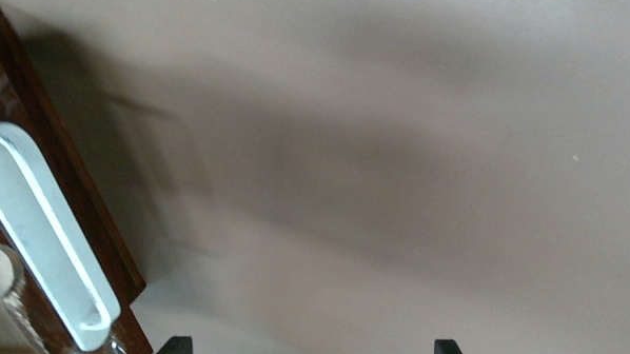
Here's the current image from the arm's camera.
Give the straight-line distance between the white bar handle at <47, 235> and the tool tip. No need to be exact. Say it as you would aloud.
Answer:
Twenty-five centimetres.
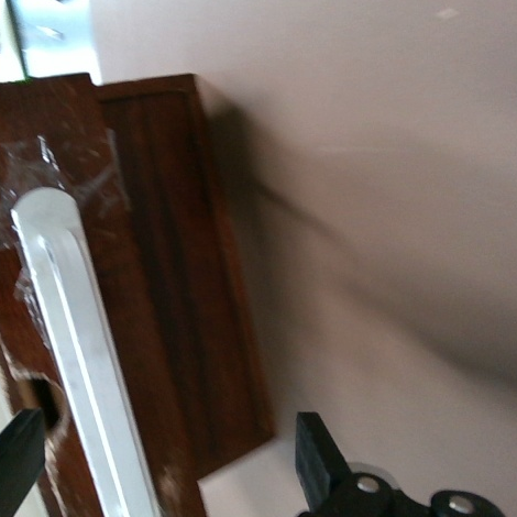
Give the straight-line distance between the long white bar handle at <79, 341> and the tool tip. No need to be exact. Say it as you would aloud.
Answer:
Six centimetres.
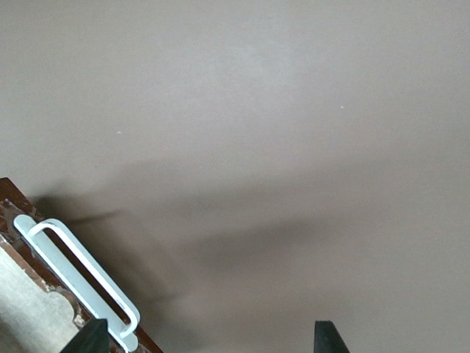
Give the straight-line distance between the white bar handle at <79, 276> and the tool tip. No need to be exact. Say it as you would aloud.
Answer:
Thirty-one centimetres.
